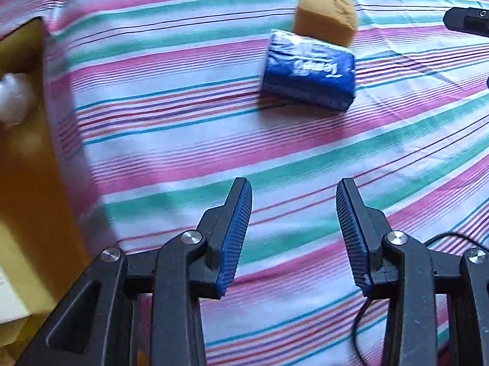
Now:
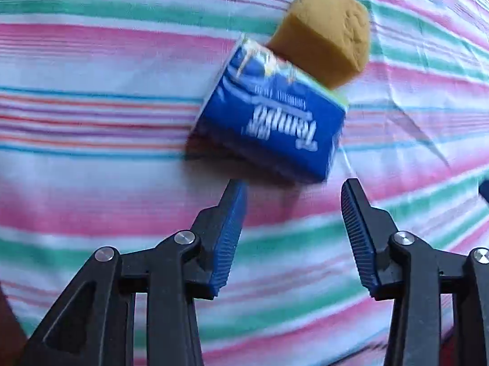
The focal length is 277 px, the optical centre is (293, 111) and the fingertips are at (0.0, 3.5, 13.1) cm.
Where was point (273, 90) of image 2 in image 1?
[303, 51]
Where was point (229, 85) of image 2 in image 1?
[275, 54]
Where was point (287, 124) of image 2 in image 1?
[318, 66]
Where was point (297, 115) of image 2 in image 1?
[324, 61]
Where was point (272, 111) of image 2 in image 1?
[306, 62]
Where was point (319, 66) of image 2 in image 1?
[327, 36]
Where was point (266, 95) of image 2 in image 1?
[300, 55]
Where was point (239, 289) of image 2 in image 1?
[302, 201]
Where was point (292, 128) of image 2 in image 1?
[321, 68]
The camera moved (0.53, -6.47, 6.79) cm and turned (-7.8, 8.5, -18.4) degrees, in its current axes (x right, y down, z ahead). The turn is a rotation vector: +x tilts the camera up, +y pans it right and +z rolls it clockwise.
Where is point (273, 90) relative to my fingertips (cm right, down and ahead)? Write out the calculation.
Match in image 1: (303, 51)
Lens distortion: small
Corrected for the turn = (303, 51) rotated by (7.8, -8.5, 18.4) degrees = (287, 11)
Shift in y = 11 − 90 = -79 px
Pixels from centre = 11 − 111 = -100 px
Depth = (focal length × move down − pixels from centre × move ahead) / shift = (277 × (-6.47) − (-100) × 6.79) / (-79) = (-1792.19 − (-679)) / (-79) = -1113.19 / (-79) = 14.1 cm
Right of the camera = (x − centre x) × depth / focal length = (273 − 293) × 14.1 / 277 = -1.0 cm
Down from the camera = (y − centre y) × depth / focal length = (90 − 111) × 14.1 / 277 = -1.1 cm
From the fingertips = (right, down, depth) − fingertips = (-1.0, -1.1, 14.1) − (0.0, 3.5, 13.1) = (-1.0, -4.6, 1.0) cm
Would the fingertips close on that exact spot? no
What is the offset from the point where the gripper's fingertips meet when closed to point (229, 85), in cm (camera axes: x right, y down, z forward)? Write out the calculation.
Match in image 1: (275, 54)
Lens distortion: small
Corrected for the turn = (275, 54) rotated by (7.8, -8.5, 18.4) degrees = (259, 3)
Shift in y = 3 − 85 = -82 px
Pixels from centre = 3 − 111 = -108 px
Depth = (focal length × move down − pixels from centre × move ahead) / shift = (277 × (-6.47) − (-108) × 6.79) / (-82) = (-1792.19 − (-733.32)) / (-82) = -1058.87 / (-82) = 12.9 cm
Right of the camera = (x − centre x) × depth / focal length = (229 − 293) × 12.9 / 277 = -3.0 cm
Down from the camera = (y − centre y) × depth / focal length = (85 − 111) × 12.9 / 277 = -1.2 cm
From the fingertips = (right, down, depth) − fingertips = (-3.0, -1.2, 12.9) − (0.0, 3.5, 13.1) = (-3.0, -4.7, -0.2) cm
Would the fingertips close on that exact spot? no
